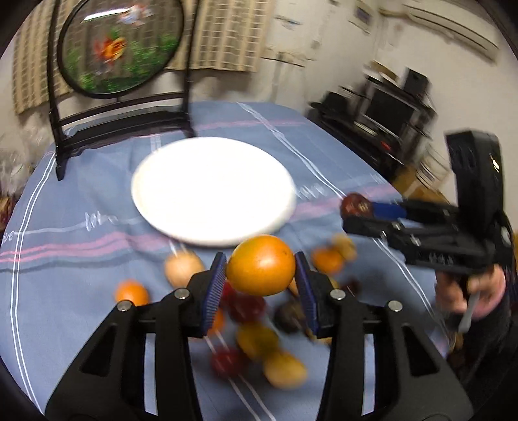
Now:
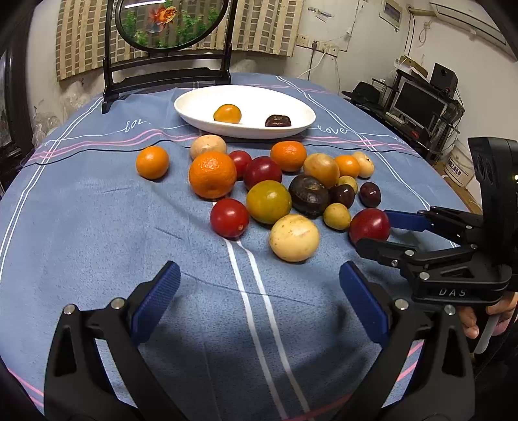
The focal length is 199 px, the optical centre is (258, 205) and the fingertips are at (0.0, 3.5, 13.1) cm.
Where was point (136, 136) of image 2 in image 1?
[100, 239]
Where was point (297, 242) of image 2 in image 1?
[292, 383]
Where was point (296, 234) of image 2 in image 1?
[290, 382]
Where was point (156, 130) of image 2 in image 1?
[120, 236]
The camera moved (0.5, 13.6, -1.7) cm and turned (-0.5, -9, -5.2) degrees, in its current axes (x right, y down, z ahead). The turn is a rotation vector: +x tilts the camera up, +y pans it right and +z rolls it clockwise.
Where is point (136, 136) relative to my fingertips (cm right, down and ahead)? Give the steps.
In image 1: (100, 239)
Lens distortion: too large to triangulate
Depth ≈ 25.4 cm
Right of the camera ≈ -19.1 cm
Down from the camera ≈ -10.7 cm
From the fingertips = (right, down, depth) - fingertips = (-19.1, -10.7, 25.4) - (0.0, 3.5, 13.1) = (-19.1, -14.2, 12.3) cm
Would the fingertips close on that exact spot? no
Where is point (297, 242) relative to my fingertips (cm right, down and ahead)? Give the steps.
In image 1: (292, 383)
Lens distortion: too large to triangulate
Depth ≈ 13.8 cm
Right of the camera = (x - centre x) * depth / focal length = (297 - 258) * 13.8 / 199 = 2.7 cm
Down from the camera = (y - centre y) * depth / focal length = (242 - 205) * 13.8 / 199 = 2.6 cm
From the fingertips = (right, down, depth) - fingertips = (2.7, 2.6, 13.8) - (0.0, 3.5, 13.1) = (2.7, -0.9, 0.7) cm
Would the fingertips close on that exact spot? maybe
